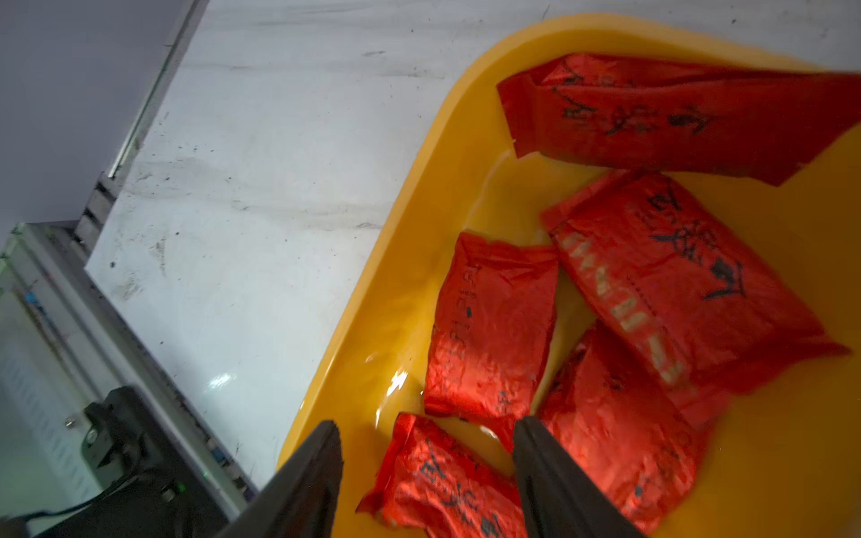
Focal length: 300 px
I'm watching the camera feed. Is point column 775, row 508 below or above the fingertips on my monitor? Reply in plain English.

Point column 775, row 508 appears below the fingertips in the 2D image.

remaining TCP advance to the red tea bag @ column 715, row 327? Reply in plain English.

Depth-wise, along the approach, the red tea bag @ column 715, row 327 lies in front of the fingers by 27 mm.

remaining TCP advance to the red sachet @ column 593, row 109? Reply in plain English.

Depth-wise, along the approach, the red sachet @ column 593, row 109 lies in front of the fingers by 64 mm.

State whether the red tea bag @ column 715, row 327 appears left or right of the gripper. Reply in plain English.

With respect to the fingers, the red tea bag @ column 715, row 327 is located on the right.

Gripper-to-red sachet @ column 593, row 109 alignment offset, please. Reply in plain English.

To aim the arm at the red sachet @ column 593, row 109, jog it 63 mm to the right and 85 mm up.

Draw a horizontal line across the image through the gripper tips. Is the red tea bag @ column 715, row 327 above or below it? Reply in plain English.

In the image, the red tea bag @ column 715, row 327 is above the gripper tips.

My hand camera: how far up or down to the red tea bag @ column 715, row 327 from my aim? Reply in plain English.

On the wrist cam picture, the red tea bag @ column 715, row 327 is away from where the fingers aim, vertically, by 19 mm up.

